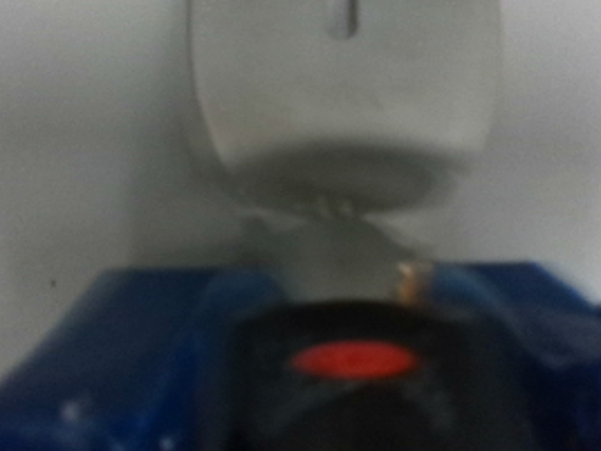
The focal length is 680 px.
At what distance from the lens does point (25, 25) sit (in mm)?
98

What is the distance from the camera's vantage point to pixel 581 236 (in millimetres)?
92

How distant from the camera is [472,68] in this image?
0.311 ft

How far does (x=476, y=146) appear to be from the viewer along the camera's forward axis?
0.09 m

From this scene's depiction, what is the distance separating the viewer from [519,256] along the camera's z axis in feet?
0.30

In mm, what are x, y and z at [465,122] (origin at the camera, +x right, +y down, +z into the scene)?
(23, -14, 94)

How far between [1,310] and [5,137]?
0.02m

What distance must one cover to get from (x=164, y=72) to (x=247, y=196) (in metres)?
0.02

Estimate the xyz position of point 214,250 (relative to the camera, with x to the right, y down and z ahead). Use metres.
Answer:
(-0.012, 0.003, 0.093)

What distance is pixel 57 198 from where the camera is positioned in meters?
0.10

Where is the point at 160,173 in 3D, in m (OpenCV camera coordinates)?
(-0.019, -0.007, 0.095)

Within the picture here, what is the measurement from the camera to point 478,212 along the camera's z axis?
3.66 inches

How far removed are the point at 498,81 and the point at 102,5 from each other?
2.25 inches

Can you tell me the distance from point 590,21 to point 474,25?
0.02 metres

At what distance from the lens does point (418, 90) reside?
94 millimetres

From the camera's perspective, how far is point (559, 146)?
0.308 feet

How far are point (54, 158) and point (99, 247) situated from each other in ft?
0.05
